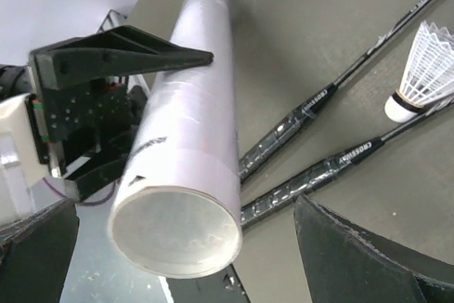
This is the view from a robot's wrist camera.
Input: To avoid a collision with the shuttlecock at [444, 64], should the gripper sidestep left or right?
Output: Left
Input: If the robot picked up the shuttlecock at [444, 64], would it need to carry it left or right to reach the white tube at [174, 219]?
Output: Left
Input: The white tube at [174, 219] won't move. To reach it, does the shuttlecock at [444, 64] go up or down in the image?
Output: Down
